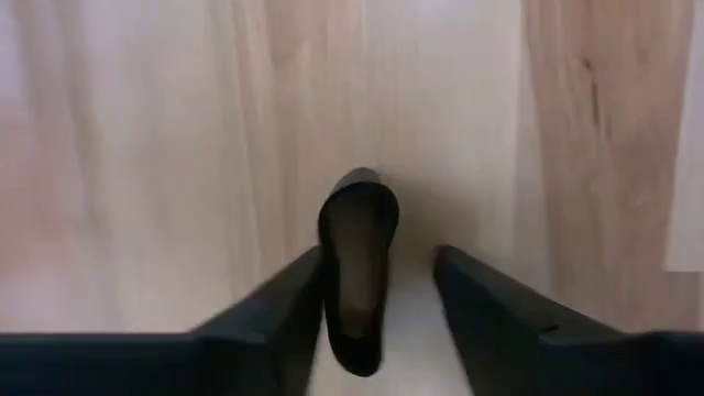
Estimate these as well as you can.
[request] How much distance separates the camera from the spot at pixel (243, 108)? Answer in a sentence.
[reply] The spot at pixel (243, 108) is at a depth of 10.1 cm.
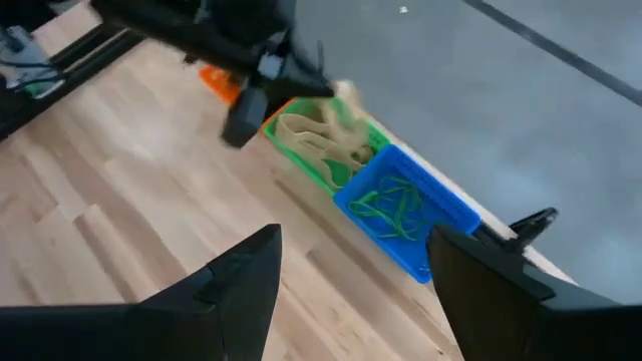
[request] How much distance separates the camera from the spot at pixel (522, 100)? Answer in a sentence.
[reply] The spot at pixel (522, 100) is at a depth of 147.3 cm.
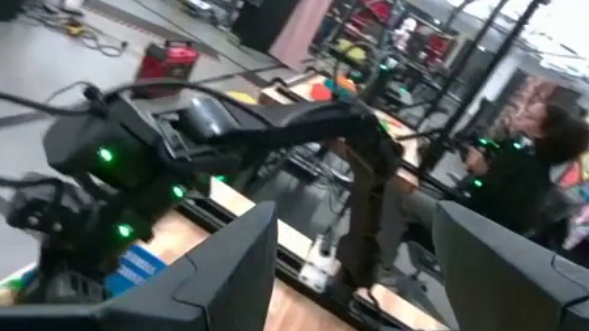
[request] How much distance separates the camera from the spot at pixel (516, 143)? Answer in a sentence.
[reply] The spot at pixel (516, 143) is at a depth of 186.4 cm.
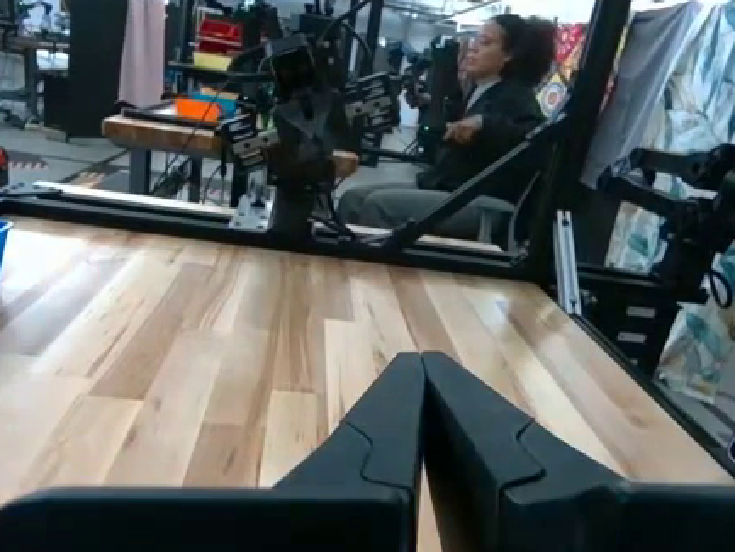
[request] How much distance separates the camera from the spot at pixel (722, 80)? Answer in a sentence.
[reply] The spot at pixel (722, 80) is at a depth of 264.4 cm.
